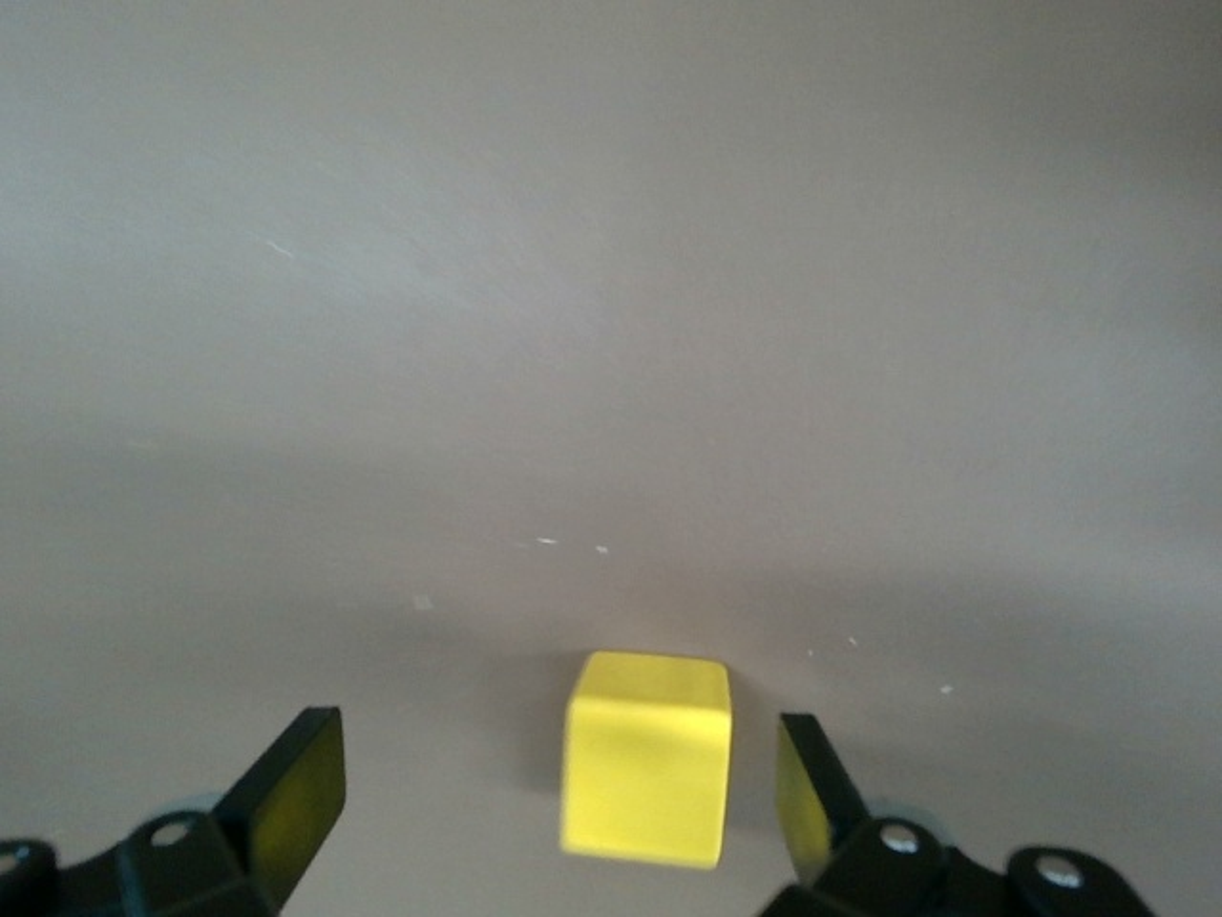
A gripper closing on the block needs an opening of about 5cm.
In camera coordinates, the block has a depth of 22cm.
